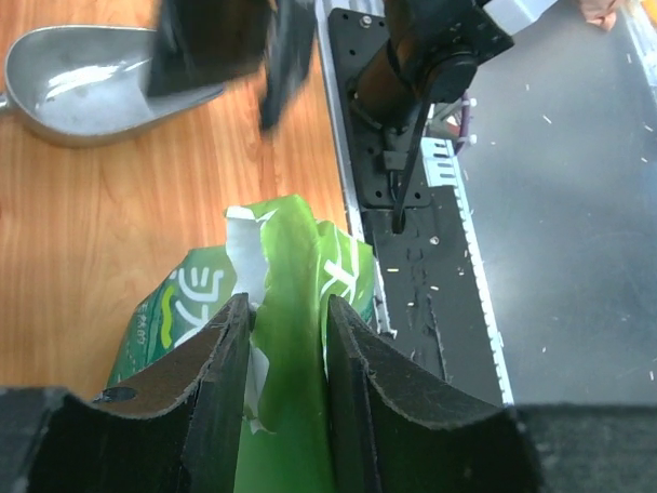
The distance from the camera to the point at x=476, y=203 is 45.5 cm.
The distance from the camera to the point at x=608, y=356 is 47.3 cm.
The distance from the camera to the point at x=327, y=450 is 12.1 cm.
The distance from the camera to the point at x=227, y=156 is 35.8 cm.
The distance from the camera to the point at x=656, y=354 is 50.6 cm.
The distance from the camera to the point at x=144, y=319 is 18.4 cm.
